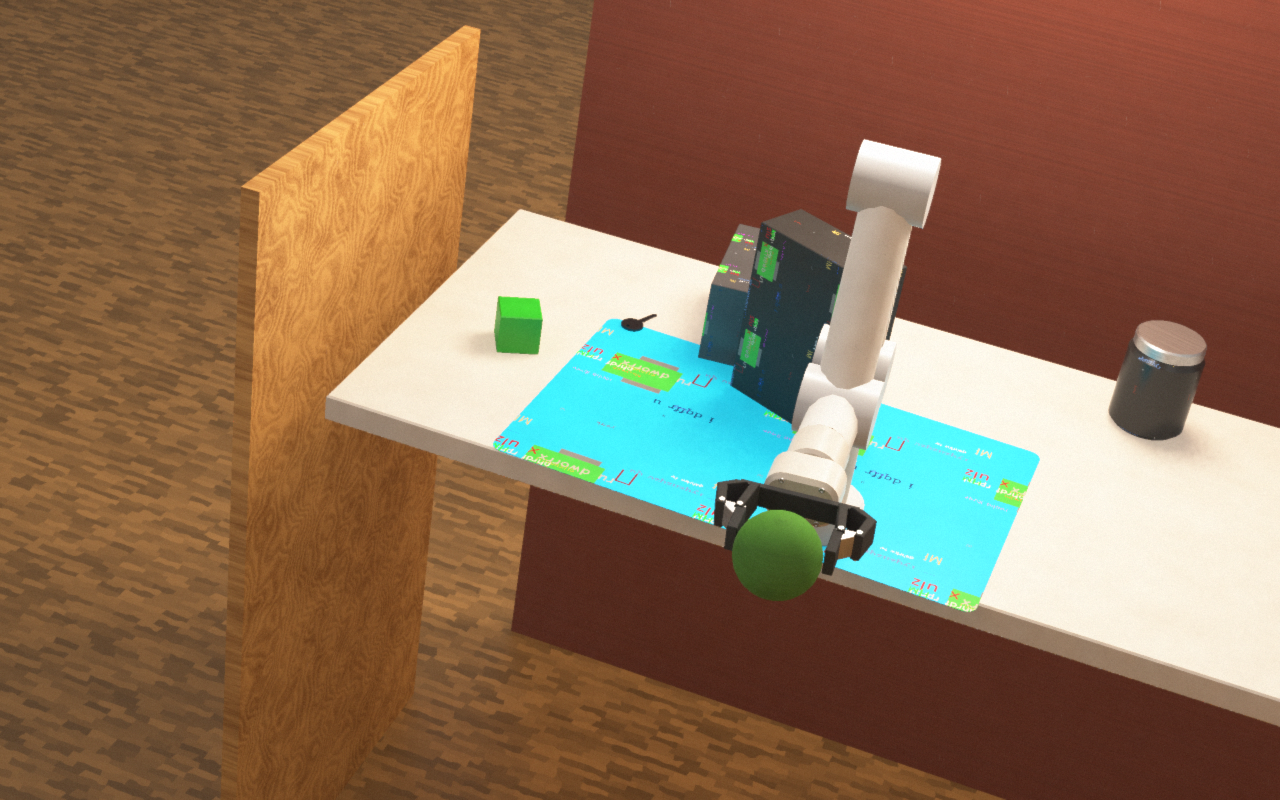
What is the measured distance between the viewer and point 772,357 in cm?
200.8

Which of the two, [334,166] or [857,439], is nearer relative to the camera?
[857,439]

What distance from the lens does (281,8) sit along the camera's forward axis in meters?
4.993

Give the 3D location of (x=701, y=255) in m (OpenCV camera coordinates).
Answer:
(0.081, -0.191, 2.550)

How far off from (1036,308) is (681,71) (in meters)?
0.539

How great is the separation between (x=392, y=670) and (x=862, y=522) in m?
1.269

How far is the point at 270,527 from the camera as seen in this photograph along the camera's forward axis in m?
2.110

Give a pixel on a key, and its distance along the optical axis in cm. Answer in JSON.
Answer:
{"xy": [635, 323], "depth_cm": 214.7}

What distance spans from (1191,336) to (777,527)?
2.540ft

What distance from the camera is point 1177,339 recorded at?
2.064 meters

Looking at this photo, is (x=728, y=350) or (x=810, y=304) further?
(x=728, y=350)

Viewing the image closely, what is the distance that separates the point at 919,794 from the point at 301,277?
4.239 ft

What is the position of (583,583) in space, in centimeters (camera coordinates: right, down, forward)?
(-8.4, 27.4, 287.3)

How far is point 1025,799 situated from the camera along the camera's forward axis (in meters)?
2.782

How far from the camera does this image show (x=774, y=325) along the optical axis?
1992mm

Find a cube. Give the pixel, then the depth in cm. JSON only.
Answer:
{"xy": [518, 325], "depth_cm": 204.3}

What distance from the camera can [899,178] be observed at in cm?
164.3

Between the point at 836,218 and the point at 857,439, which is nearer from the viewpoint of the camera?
the point at 857,439

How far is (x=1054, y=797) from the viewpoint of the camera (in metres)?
2.763
